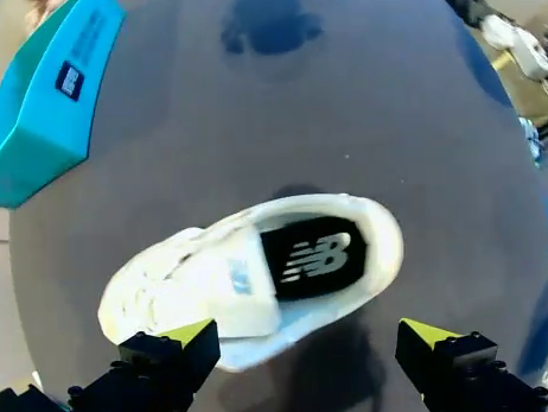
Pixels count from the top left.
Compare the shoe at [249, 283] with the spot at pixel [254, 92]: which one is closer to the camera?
the shoe at [249, 283]
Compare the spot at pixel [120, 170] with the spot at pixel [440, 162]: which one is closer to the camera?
the spot at pixel [440, 162]
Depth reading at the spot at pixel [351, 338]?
21.4 centimeters
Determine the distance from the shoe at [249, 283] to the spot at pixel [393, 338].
17.3 centimeters
